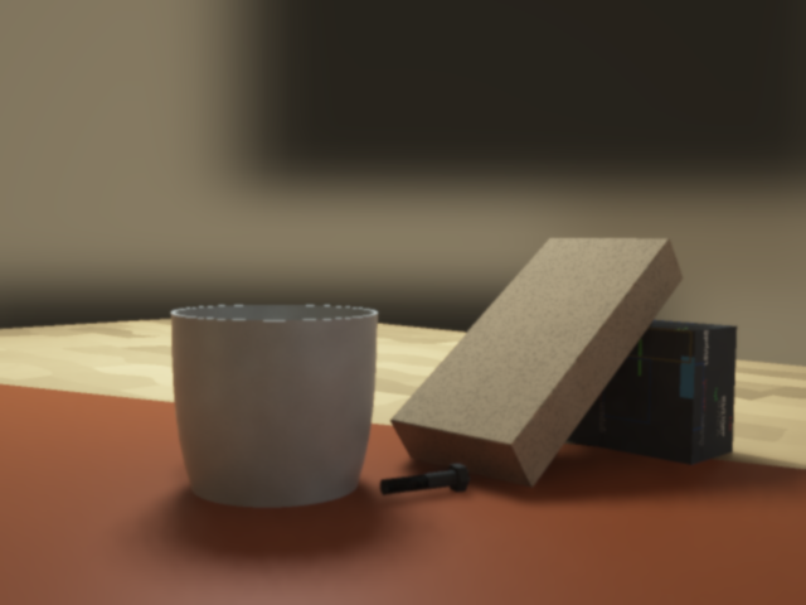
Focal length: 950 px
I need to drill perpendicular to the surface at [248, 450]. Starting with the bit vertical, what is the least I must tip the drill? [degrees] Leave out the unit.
82
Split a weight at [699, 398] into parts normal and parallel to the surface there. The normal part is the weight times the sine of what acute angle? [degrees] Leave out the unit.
0
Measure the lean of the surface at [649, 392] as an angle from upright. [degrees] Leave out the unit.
0
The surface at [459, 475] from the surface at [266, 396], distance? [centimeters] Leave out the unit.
8.0
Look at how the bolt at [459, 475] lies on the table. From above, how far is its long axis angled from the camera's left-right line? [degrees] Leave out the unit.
27
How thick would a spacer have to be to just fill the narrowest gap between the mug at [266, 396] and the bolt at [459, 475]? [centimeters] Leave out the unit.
1.1
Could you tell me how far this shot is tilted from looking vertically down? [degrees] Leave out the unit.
86
